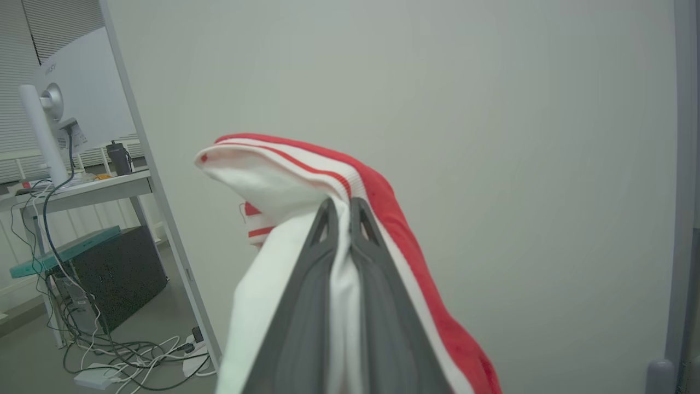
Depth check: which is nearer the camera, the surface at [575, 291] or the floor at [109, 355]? The surface at [575, 291]
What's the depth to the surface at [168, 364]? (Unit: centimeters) 108.5 cm
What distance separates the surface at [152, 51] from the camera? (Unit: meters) 0.550 m
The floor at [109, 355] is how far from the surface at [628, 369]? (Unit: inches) 73.3 in
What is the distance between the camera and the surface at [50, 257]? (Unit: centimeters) 119.1 cm
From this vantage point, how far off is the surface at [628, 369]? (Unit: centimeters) 46.1 cm
